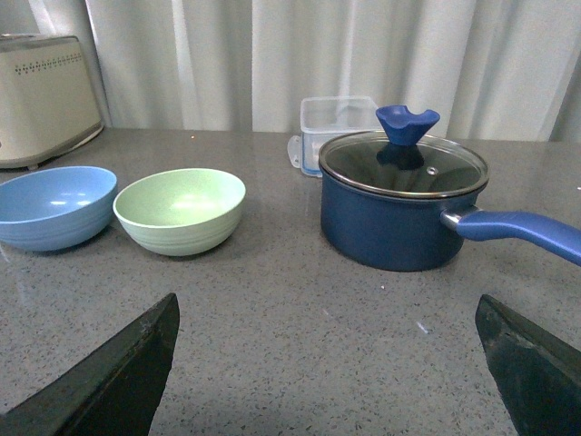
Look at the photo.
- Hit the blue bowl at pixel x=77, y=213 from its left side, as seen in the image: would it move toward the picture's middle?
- yes
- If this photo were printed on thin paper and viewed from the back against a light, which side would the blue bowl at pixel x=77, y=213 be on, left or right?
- right
